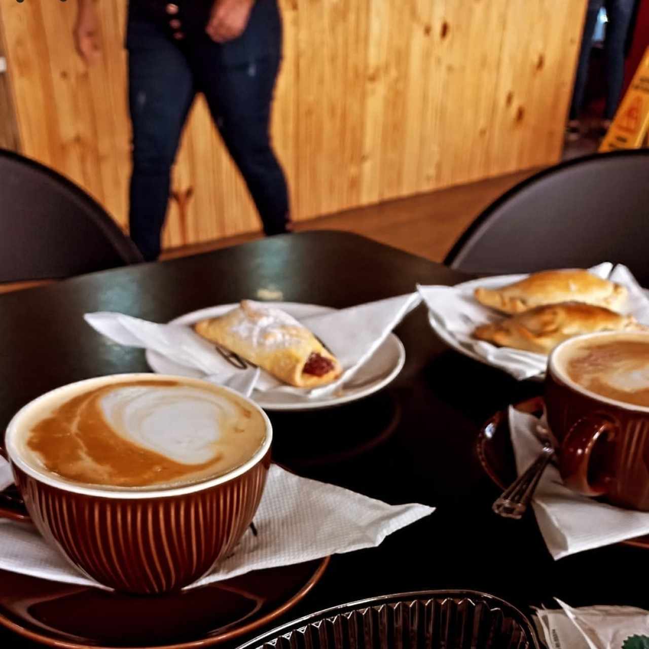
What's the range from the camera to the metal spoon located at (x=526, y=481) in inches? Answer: 23.4 inches
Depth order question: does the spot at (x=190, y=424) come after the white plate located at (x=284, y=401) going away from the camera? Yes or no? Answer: No
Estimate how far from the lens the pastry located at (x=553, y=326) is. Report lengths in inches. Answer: 29.3 inches
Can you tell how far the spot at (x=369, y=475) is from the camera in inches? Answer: 24.4 inches
